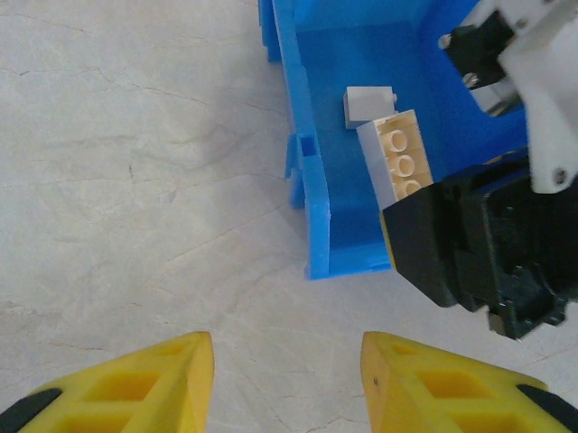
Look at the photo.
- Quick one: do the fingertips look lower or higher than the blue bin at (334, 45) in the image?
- The fingertips are lower in the image.
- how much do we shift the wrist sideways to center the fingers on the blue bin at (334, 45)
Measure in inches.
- Roughly 1.8 inches right for the blue bin at (334, 45).
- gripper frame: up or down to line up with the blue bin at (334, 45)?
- In the tool frame, the vertical direction toward the blue bin at (334, 45) is up.
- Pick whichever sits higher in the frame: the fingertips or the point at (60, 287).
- The point at (60, 287) is higher in the frame.
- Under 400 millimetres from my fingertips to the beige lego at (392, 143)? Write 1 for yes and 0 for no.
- 1
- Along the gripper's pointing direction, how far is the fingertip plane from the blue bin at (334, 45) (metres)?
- Something like 0.291 metres.
